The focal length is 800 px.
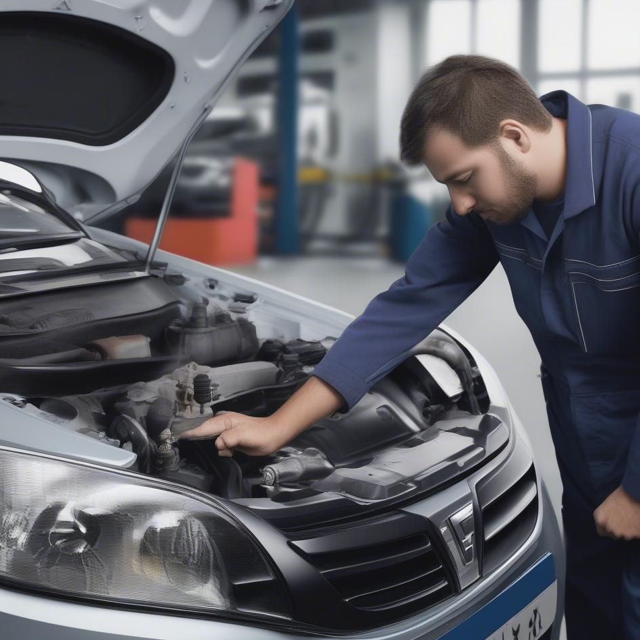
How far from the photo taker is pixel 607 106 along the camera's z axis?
4.30ft

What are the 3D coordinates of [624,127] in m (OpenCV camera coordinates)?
(0.47, -0.30, 1.24)

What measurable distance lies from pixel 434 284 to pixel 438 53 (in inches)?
381

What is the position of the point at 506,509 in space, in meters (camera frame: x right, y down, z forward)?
(0.31, 0.31, 1.32)

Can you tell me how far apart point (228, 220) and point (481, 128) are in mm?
7240

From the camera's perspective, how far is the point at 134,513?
0.99m

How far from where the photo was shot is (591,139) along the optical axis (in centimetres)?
124

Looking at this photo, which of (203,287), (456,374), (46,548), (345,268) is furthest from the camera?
(345,268)

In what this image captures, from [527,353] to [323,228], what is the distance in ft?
20.4

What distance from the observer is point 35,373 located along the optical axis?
1.32 m

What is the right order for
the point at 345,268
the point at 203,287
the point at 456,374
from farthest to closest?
the point at 345,268 > the point at 203,287 > the point at 456,374

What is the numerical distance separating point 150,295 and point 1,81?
0.52m

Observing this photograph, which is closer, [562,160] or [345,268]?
[562,160]

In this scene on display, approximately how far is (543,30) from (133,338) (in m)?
11.5

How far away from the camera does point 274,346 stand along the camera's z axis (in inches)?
67.0

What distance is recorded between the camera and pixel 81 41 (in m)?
1.63

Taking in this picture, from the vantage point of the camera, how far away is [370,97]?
413 inches

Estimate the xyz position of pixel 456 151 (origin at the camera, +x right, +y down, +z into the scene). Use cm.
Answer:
(20, -25, 117)

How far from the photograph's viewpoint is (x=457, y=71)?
1188 mm

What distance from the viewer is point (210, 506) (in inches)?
39.8

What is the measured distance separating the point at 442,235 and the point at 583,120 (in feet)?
1.16

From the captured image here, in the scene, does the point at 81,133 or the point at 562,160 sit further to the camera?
the point at 81,133

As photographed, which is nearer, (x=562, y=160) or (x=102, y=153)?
(x=562, y=160)
